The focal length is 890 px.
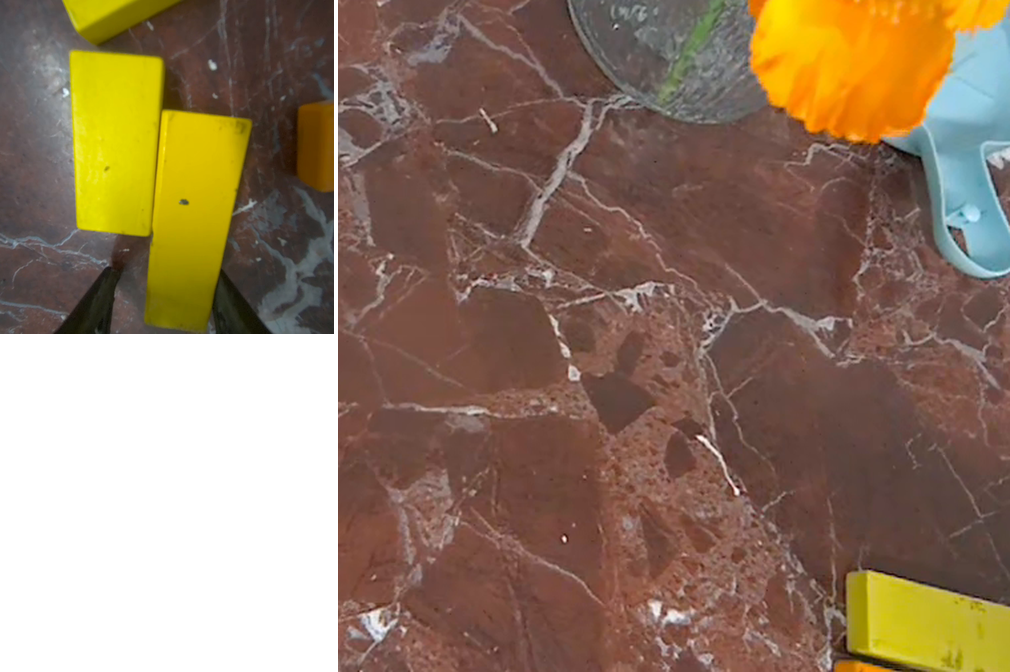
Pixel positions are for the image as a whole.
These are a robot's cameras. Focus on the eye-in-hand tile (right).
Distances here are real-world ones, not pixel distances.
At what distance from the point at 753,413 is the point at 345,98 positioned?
217 millimetres

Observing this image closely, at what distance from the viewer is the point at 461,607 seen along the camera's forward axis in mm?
326

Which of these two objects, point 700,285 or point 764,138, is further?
point 764,138

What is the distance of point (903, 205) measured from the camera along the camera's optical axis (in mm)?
487

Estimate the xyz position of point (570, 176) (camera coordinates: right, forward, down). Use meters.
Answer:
(-0.048, 0.400, -0.068)

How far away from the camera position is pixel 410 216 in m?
0.36

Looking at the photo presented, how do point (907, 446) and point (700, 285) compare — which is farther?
point (907, 446)

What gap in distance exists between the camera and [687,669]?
0.36 meters

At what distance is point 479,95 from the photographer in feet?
1.28

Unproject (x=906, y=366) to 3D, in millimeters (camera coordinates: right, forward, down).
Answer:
(99, 456, 11)

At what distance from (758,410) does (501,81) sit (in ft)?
0.58

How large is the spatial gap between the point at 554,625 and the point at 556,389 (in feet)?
0.28

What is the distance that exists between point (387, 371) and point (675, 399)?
0.405ft

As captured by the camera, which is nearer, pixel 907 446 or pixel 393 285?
pixel 393 285

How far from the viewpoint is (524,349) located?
1.202 ft

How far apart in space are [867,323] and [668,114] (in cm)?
12.9

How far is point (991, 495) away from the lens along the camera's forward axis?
0.46 metres

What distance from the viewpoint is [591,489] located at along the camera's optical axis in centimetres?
36.4

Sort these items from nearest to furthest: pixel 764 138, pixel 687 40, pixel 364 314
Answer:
pixel 364 314 < pixel 687 40 < pixel 764 138

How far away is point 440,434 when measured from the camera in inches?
13.36

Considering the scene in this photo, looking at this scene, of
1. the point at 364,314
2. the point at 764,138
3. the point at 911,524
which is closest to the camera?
the point at 364,314

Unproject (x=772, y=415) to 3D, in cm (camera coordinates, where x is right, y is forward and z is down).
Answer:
(3.7, 41.4, 3.1)

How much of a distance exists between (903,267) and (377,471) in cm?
27.5
